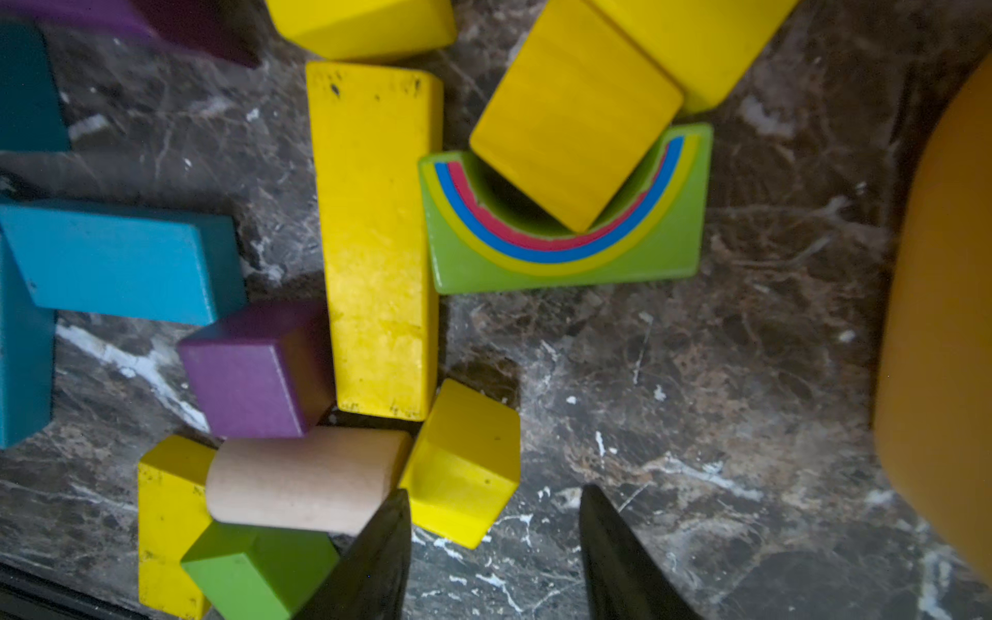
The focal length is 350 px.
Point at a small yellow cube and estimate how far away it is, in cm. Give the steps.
Location: (373, 31)
Edges: (279, 31), (456, 31)
Size in pixels = 456 - 279 = 177 px
True size ≈ 3.7 cm
Depth = focal length * true size / size in pixels = 350 * 3.7 / 177 = 7.3 cm
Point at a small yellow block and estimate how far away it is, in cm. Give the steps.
Location: (460, 479)
Edges: (415, 443), (514, 491)
Size in pixels = sqrt((514 - 415)^2 + (491 - 443)^2) = 110 px
True size ≈ 3.1 cm
Depth = focal length * true size / size in pixels = 350 * 3.1 / 110 = 9.9 cm
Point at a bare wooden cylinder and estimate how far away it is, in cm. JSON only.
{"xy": [318, 483], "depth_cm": 10.9}
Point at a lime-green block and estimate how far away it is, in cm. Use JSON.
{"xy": [260, 571], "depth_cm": 12.2}
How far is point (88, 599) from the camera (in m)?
0.191
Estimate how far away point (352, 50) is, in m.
0.076
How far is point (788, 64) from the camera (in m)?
0.084
